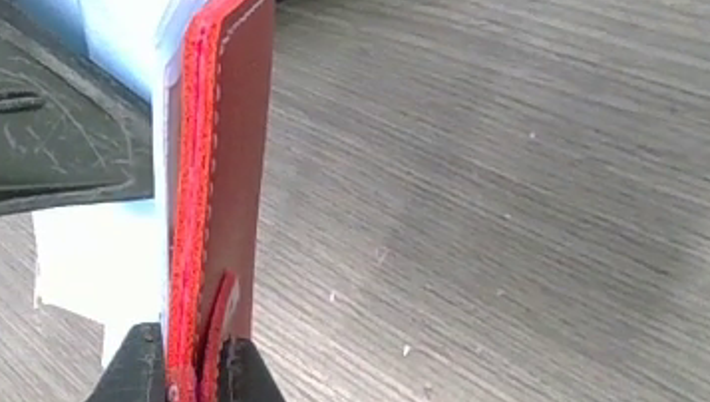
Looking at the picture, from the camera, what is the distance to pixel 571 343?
25.9 cm

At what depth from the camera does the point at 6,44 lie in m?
0.171

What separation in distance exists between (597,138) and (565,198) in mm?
19

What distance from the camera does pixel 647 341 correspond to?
249mm

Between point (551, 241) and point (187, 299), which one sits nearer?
point (187, 299)

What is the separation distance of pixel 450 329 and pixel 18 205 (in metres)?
0.149

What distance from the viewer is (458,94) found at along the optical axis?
29.4 cm

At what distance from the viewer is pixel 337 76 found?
0.322m

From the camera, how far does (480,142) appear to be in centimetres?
28.7

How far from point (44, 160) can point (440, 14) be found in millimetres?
166

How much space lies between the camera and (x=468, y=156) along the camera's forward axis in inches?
11.34

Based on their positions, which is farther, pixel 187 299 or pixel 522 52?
pixel 522 52

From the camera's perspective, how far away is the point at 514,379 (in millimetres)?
265

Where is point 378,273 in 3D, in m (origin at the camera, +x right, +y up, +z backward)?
(0.007, -0.025, -0.297)

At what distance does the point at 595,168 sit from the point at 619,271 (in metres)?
0.031

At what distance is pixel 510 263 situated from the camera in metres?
0.273

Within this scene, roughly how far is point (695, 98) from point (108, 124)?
165mm

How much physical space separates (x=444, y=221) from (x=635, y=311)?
0.065 m

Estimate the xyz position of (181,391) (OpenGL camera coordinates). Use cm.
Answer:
(-2.2, -2.4, -10.7)

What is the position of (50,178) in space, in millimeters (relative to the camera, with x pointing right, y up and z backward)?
(-66, 5, -179)
